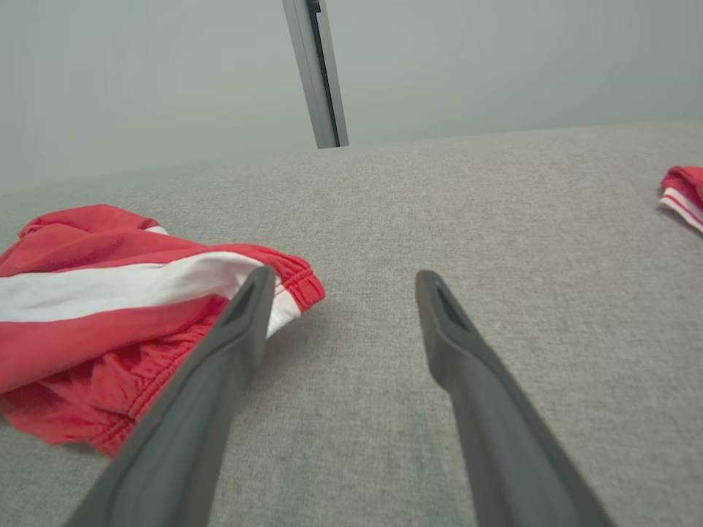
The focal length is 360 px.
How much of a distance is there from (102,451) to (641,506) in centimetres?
20.3

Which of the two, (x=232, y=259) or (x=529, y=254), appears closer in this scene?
(x=232, y=259)

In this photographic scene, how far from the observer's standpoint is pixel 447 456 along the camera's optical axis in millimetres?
134

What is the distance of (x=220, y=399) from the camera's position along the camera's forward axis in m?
0.068

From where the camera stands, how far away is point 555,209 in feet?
0.764

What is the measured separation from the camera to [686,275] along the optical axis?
177 millimetres

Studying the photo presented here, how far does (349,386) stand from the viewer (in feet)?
0.527

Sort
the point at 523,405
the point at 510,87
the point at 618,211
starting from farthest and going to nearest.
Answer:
1. the point at 510,87
2. the point at 618,211
3. the point at 523,405

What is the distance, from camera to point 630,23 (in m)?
0.491

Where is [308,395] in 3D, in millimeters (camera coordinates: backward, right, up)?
(-161, -20, -59)

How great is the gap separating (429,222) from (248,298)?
0.173 m

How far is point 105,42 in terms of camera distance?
615mm

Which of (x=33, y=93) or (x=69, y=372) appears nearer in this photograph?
(x=69, y=372)

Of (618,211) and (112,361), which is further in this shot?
(618,211)

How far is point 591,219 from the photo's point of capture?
0.220m

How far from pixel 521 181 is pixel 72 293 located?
287 millimetres

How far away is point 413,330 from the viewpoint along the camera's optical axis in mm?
177

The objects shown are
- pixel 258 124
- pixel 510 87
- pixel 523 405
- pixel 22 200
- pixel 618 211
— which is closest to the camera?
pixel 523 405

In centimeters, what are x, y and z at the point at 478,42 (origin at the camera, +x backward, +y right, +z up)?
(-54.3, 19.4, 34.0)

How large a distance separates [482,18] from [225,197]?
477 millimetres

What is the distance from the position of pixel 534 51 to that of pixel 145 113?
2.305 ft

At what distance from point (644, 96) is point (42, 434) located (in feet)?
2.566

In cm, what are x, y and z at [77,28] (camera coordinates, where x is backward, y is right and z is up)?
(-60.3, -48.7, 41.8)
